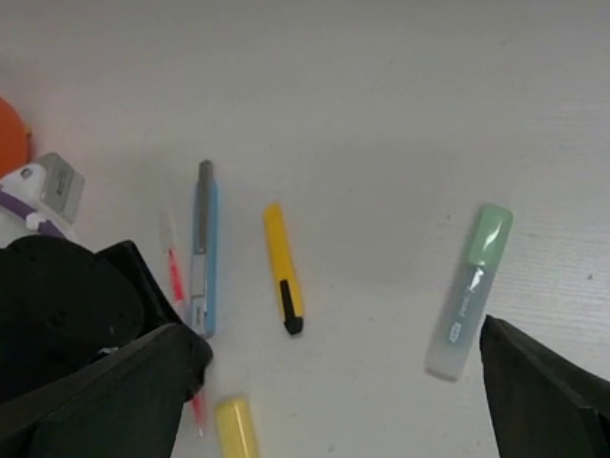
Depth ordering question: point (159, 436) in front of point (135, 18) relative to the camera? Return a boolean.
true
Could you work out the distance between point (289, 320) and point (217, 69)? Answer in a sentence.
Taking depth into account, point (289, 320) and point (217, 69) are 0.235 metres apart.
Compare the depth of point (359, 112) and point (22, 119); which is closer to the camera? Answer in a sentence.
When point (359, 112) and point (22, 119) are compared by distance to the camera, the closer is point (359, 112).
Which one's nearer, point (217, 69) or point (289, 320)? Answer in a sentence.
In the depth comparison of point (217, 69) and point (289, 320), the closer one is point (289, 320).
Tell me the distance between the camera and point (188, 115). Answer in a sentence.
The picture puts point (188, 115) at a depth of 0.503 metres.
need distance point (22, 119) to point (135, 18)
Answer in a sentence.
The Euclidean distance from point (22, 119) to point (135, 18) measures 0.140 metres.
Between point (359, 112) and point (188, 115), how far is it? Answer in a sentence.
The Euclidean distance from point (188, 115) to point (359, 112) measures 0.149 metres.
